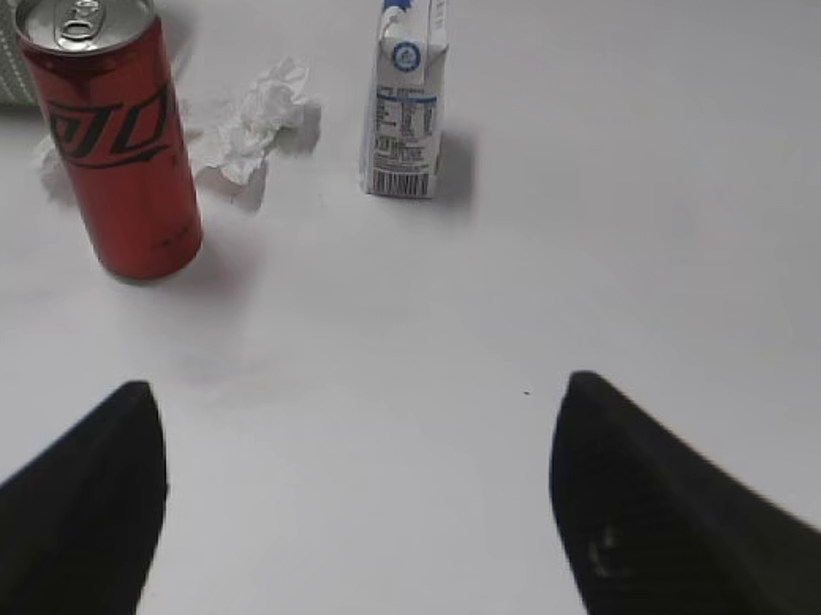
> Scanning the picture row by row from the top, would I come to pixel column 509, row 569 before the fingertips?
No
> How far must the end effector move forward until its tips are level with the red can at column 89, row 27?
~213 mm
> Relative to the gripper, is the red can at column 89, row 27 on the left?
Yes
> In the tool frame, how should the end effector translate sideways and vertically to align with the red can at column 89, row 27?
100 mm left / 38 mm up
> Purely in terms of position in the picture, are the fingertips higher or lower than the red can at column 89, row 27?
Lower
